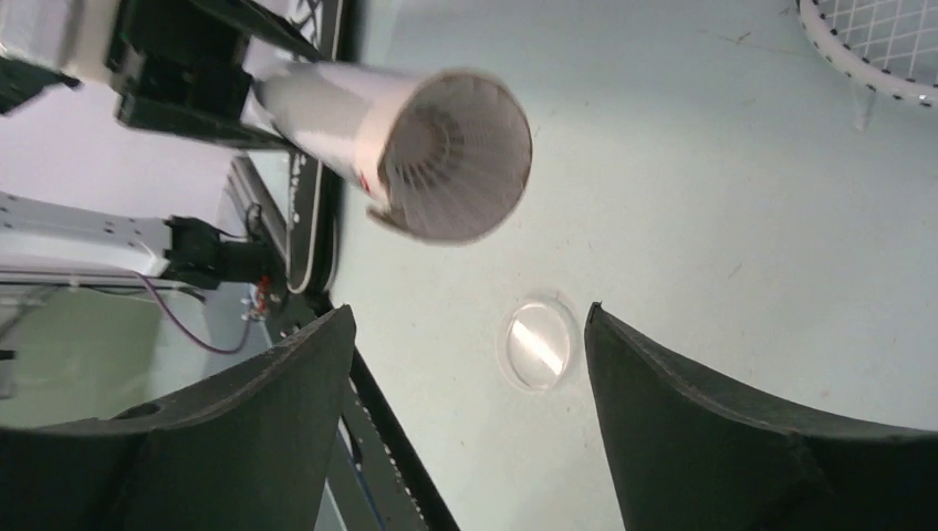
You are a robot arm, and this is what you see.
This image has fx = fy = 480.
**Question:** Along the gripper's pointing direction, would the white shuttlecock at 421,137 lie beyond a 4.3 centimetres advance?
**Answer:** yes

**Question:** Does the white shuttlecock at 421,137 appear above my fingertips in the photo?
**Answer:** yes

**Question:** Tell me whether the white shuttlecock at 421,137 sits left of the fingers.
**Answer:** yes

